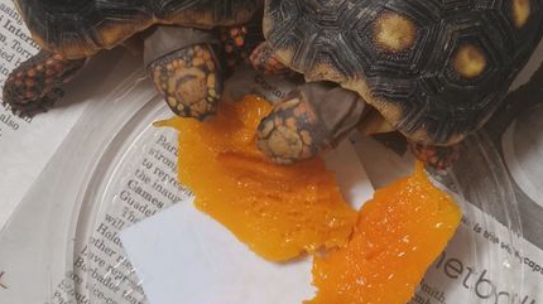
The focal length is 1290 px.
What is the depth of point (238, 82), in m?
0.329
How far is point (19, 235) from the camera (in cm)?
33.2
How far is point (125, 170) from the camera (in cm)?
33.9
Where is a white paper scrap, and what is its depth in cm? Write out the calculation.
Pixel: (224, 261)
Edges: (143, 286), (373, 191)
Size in pixels = sqrt((373 - 143)^2 + (286 - 191)^2) = 249 px
True size: about 6.3 cm
Distance = focal length * true size / size in pixels = 1290 * 6.3 / 249 = 32.6 cm
